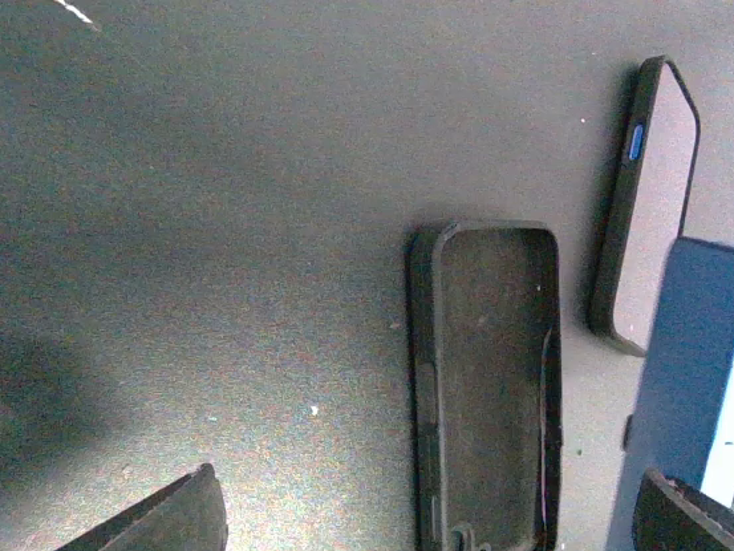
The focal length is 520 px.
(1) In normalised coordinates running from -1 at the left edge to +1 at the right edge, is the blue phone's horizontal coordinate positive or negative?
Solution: positive
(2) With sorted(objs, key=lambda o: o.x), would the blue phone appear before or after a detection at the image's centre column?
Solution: after
